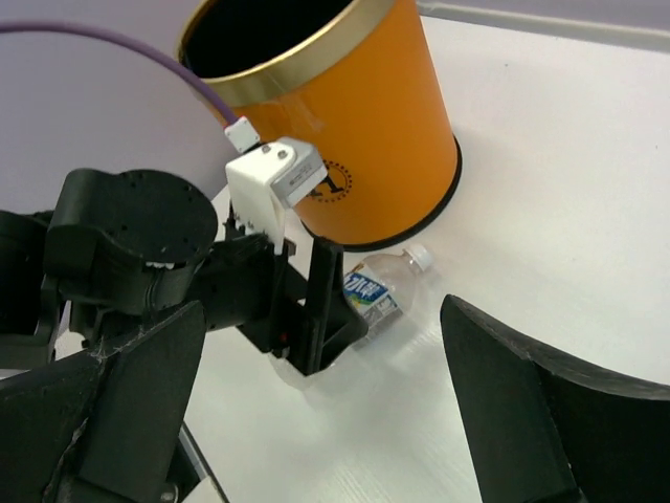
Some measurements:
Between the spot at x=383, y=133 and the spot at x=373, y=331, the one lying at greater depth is the spot at x=373, y=331.
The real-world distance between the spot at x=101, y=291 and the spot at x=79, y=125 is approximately 458 mm.
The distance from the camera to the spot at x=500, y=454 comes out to 96 mm.
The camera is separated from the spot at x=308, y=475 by 404 mm.
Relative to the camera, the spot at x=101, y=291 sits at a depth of 204 mm.
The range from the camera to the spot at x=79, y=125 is 551 mm.
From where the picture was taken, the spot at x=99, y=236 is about 181 mm away.
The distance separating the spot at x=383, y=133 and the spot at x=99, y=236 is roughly 266 mm.
